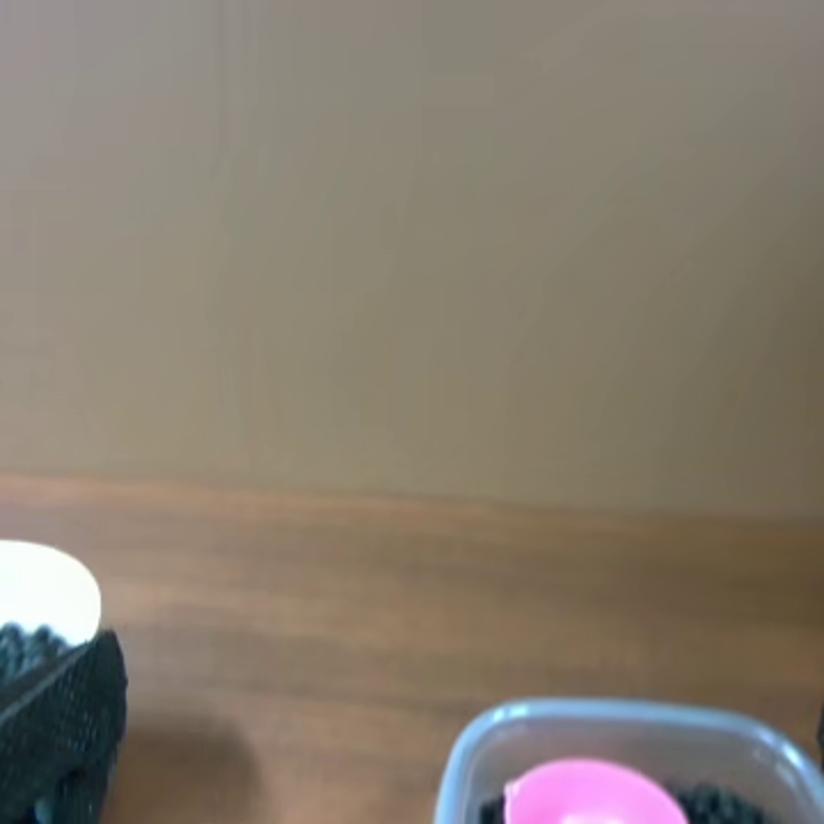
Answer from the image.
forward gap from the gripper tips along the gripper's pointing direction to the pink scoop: 16 centimetres
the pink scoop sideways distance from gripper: right 4 centimetres
